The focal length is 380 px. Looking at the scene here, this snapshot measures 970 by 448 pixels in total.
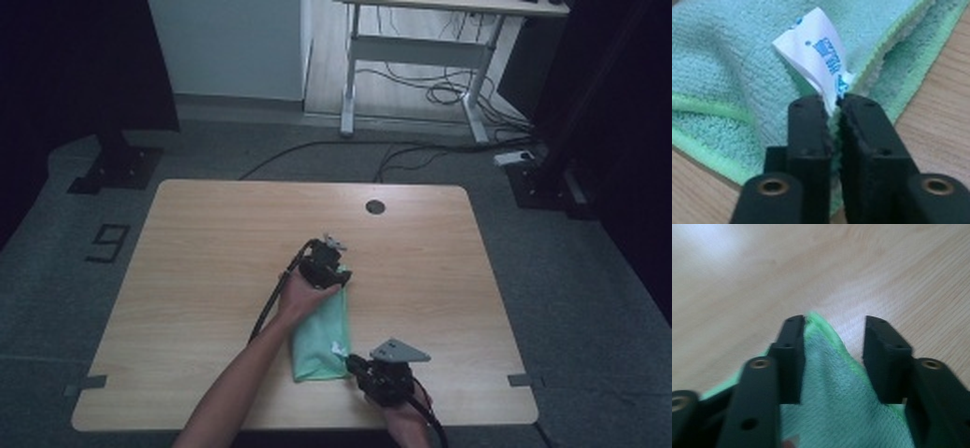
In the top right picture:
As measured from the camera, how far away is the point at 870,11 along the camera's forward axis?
0.492ft

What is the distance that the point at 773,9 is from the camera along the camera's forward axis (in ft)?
0.409

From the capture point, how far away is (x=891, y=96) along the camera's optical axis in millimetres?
136

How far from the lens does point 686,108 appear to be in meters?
0.142

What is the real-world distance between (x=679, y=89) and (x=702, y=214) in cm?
4.6

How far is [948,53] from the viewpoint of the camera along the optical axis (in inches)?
6.03

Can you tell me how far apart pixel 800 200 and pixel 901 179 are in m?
0.021

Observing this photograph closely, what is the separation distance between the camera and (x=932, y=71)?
14.9 cm

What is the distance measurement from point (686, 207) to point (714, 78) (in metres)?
0.046

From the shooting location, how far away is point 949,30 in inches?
6.21

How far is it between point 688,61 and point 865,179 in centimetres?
8.9

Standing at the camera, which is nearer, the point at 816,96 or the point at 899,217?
the point at 899,217

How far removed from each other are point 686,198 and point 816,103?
0.066 metres

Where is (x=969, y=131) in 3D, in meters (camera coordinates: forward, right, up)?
(0.132, 0.051, -0.006)

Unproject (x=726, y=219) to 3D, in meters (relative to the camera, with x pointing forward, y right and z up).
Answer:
(0.124, -0.031, -0.035)

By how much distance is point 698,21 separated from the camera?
125mm

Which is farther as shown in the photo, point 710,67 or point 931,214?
point 710,67

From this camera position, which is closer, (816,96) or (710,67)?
(816,96)

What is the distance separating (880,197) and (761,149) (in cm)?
6.2

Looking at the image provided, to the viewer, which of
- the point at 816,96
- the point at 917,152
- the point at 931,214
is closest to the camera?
the point at 931,214

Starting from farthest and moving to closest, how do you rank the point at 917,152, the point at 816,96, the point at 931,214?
the point at 917,152 → the point at 816,96 → the point at 931,214

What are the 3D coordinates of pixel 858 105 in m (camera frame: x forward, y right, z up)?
(0.095, 0.009, 0.002)

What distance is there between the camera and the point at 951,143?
0.426 feet
